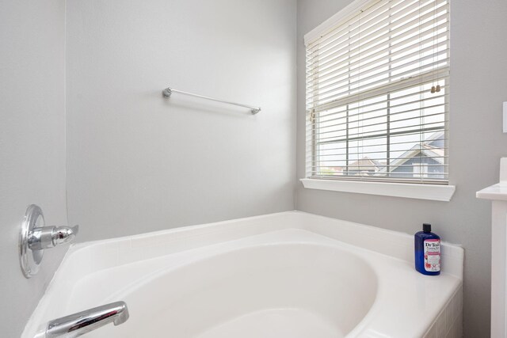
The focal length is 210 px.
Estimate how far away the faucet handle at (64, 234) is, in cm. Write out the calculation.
Edges: (52, 233), (77, 233)
Real size ≈ 6.4 cm
Size in pixels = 77 − 52 = 25 px
Distance from the camera = focal length × real size / size in pixels = 210 × 6.4 / 25 = 53.8 cm
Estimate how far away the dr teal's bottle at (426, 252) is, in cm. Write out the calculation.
Edges: (427, 223), (427, 275)
Real size ≈ 22.2 cm
Size in pixels = 275 − 223 = 52 px
Distance from the camera = focal length × real size / size in pixels = 210 × 22.2 / 52 = 89.7 cm
